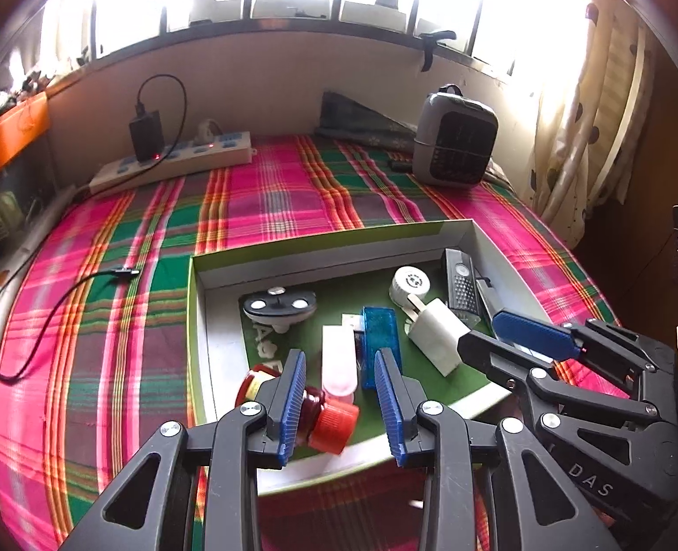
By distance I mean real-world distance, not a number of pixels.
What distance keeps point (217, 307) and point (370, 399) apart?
0.12 m

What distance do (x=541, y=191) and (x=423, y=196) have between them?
1.131 feet

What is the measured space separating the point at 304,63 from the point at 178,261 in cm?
36.1

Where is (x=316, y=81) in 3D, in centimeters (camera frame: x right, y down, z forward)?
(-3.6, -31.9, 36.1)

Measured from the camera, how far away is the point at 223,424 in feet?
0.22

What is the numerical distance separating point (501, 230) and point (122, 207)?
48.4 cm

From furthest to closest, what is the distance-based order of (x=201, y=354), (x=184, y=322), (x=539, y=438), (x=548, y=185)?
(x=548, y=185) > (x=184, y=322) > (x=201, y=354) > (x=539, y=438)

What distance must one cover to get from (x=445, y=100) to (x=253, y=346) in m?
0.33

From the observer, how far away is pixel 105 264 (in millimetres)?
189

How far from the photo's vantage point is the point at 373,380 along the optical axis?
0.14 metres

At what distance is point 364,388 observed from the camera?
146 millimetres

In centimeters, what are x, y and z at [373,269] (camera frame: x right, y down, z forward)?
(2.7, -0.5, 21.7)

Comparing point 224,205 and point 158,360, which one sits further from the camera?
point 224,205

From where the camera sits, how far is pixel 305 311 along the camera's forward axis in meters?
0.16

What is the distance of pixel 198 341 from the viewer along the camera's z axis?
137 millimetres

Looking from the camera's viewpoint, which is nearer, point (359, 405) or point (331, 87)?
point (359, 405)

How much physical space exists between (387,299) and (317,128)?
0.36 m

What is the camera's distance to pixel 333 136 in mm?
421

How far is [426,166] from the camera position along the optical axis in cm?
32.0

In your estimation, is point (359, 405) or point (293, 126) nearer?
point (359, 405)

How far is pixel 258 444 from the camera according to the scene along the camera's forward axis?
0.215 feet

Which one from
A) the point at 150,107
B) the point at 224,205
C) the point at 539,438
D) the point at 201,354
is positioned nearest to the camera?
the point at 539,438

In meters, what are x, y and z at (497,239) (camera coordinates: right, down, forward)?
(0.189, -0.045, 0.283)
